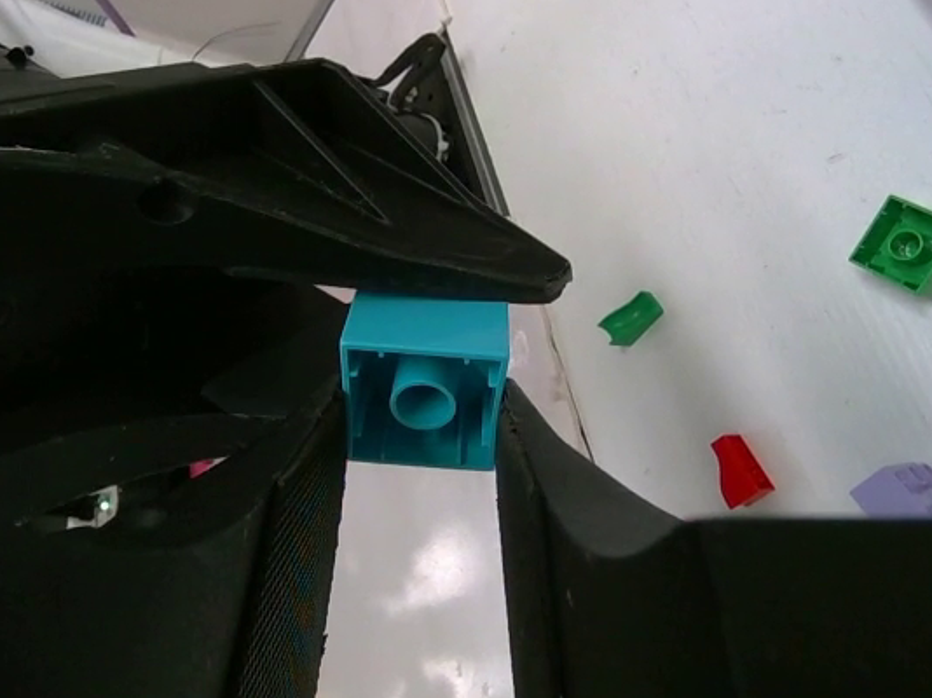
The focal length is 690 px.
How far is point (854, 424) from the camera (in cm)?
30.9
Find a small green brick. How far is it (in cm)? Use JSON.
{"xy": [913, 246], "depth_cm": 28.6}
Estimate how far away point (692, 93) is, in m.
0.393
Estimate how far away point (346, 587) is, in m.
0.652
